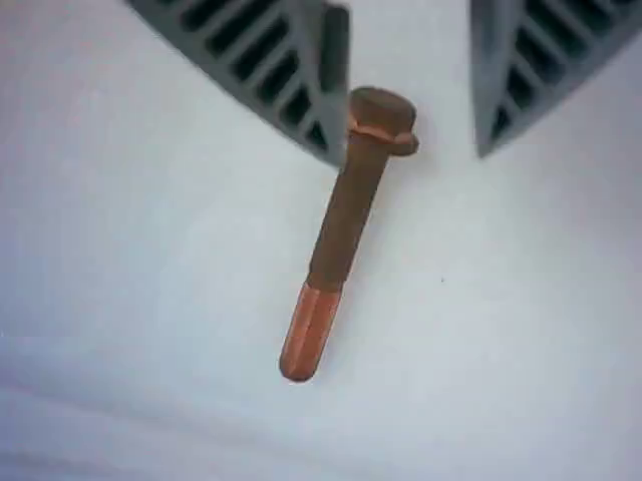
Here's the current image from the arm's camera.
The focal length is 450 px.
Work out how far pixel (224,280) is from the camera's viewpoint.
Answer: Its depth is about 23.3 centimetres.
How far would I have to move to get from pixel (246,185) to pixel (90,257) in a straight line?
Answer: Just about 9.0 centimetres.
Kindly provide the distance between pixel (318,374) and pixel (451,414).
Answer: Just about 6.2 centimetres.
